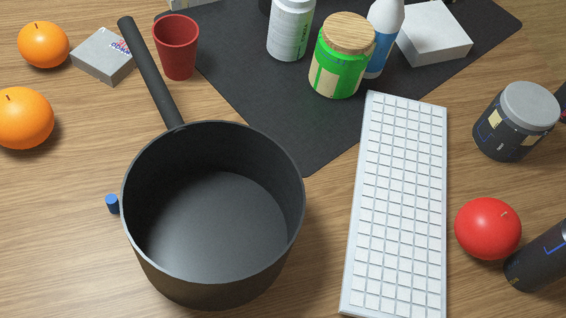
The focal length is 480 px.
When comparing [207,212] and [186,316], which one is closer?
[186,316]

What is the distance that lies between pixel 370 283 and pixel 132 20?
0.445 meters

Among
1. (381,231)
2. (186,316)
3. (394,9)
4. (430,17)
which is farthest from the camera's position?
(430,17)

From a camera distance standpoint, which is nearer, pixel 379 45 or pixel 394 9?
pixel 394 9

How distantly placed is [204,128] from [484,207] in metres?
0.365

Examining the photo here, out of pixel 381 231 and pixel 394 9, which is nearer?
pixel 381 231

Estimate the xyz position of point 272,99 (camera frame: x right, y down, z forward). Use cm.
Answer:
(-1.6, -9.3, 74.1)

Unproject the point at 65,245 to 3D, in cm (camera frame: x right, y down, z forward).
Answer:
(-26.6, 10.6, 58.2)

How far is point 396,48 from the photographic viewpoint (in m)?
0.837

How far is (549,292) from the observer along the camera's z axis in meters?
0.628

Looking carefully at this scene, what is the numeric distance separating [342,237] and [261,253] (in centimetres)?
11.2

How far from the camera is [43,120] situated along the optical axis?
24.06 inches

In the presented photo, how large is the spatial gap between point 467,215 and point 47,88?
24.30 inches

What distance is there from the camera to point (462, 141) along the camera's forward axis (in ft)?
2.447

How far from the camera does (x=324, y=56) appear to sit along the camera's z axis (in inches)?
27.20

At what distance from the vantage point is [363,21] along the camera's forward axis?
0.695 m

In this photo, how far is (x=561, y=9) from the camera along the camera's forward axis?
2.173 metres

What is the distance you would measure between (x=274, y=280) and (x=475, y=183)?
1.116ft

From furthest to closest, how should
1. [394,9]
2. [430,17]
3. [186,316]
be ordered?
[430,17], [394,9], [186,316]

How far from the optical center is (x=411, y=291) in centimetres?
58.7

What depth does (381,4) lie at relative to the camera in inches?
26.88

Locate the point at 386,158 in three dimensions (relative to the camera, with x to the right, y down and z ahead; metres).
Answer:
(0.149, -0.001, 0.687)

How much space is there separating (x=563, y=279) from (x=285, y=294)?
0.380 metres
